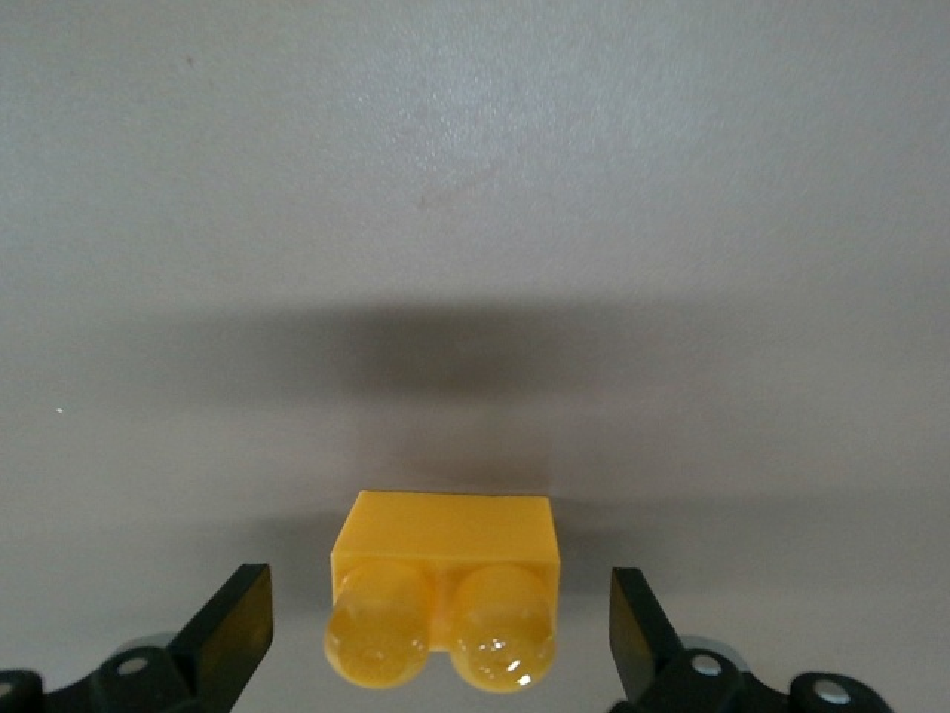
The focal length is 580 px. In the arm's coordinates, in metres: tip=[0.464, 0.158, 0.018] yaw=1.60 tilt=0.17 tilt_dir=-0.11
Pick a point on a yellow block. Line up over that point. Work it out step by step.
Yellow block: pixel (444, 591)
Going straight down, the gripper lands at: (443, 580)
Offset right in the image ≈ 0.001 m
Offset up in the image ≈ 0.005 m
Image right, in the arm's axes = (cos(yaw), sin(yaw)) = (cos(1.60), sin(1.60)) = (-0.029, 1.000)
Image up, in the arm's axes = (-sin(yaw), cos(yaw)) = (-1.000, -0.029)
Move = offset right · image right + offset up · image up = 0.001 · (-0.029, 1.000) + 0.005 · (-1.000, -0.029) = (-0.005, 0.001) m
Target = tip + move = (0.464, 0.158) + (-0.005, 0.001) = (0.459, 0.159) m
Length of the move = √((-0.005)² + 0.001²) = 0.005 m
Lined up before the move (within 0.02 m)? 0.005 < 0.02, so yes
